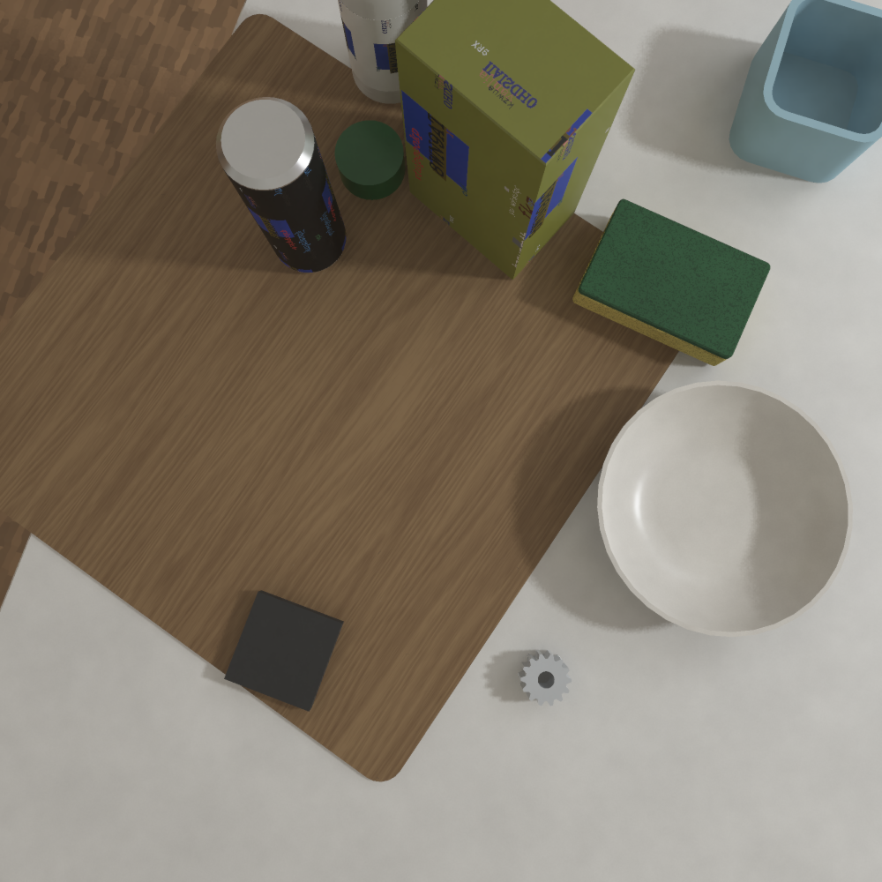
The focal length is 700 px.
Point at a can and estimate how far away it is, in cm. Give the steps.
Location: (283, 182)
Edges: (245, 205), (324, 165)
Apparent size = sqrt((324 - 245)**2 + (205 - 165)**2) = 89 px
True size ~ 5.0 cm
Depth = focal length * true size / apparent size = 700 * 5.0 / 89 = 39.3 cm
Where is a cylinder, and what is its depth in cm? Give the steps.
Location: (370, 160)
Edges: (364, 121), (375, 198)
Apparent size = sqrt((375 - 364)**2 + (198 - 121)**2) = 78 px
True size ~ 5.3 cm
Depth = focal length * true size / apparent size = 700 * 5.3 / 78 = 47.6 cm
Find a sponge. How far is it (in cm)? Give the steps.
Location: (671, 283)
Edges: (596, 248), (748, 318)
Apparent size = sqrt((748 - 596)**2 + (318 - 248)**2) = 167 px
True size ~ 11.2 cm
Depth = focal length * true size / apparent size = 700 * 11.2 / 167 = 46.9 cm
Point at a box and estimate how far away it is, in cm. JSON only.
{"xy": [504, 118], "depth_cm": 34.1}
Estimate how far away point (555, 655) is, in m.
0.472
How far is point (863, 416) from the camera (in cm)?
49.1
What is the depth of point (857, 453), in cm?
48.8
